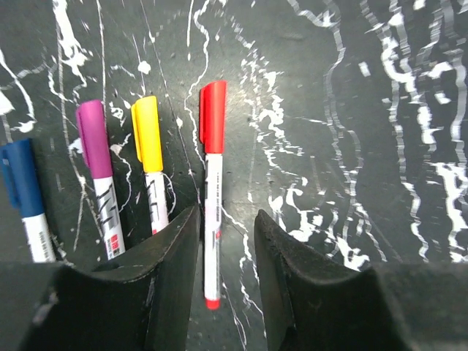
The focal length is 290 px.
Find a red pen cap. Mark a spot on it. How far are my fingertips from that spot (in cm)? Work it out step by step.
Where the fingertips would meet: at (225, 213), depth ≈ 14.9 cm
Red pen cap: at (213, 93), depth ≈ 16.1 cm
Ahead = object depth - fingertip depth = 16.1 - 14.9 = 1.2 cm
Right of the fingertips ≈ -0.7 cm
Down from the fingertips ≈ -6.6 cm
Distance = √(ahead² + right² + down²) = √(1.2² + (-0.7)² + (-6.6)²) = 6.7 cm
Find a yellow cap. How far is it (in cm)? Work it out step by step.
Location: (145, 120)
Edges: (143, 98), (150, 171)
Apparent size = √((150 - 143)² + (171 - 98)²) = 73 px
Actual size ≈ 4.0 cm
Distance from the camera = focal length · actual size / apparent size = 290 · 4.0 / 73 = 15.9 cm
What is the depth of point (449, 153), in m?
0.22
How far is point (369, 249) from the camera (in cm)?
21.6
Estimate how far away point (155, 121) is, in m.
0.16
